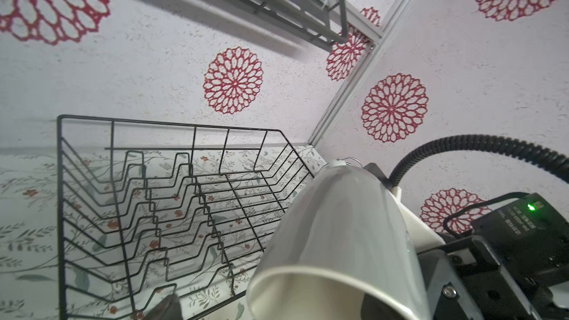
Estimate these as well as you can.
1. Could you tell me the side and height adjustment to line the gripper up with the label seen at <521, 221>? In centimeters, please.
Right: 15.7cm / up: 0.8cm
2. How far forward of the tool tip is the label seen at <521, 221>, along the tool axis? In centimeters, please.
About 4.8cm
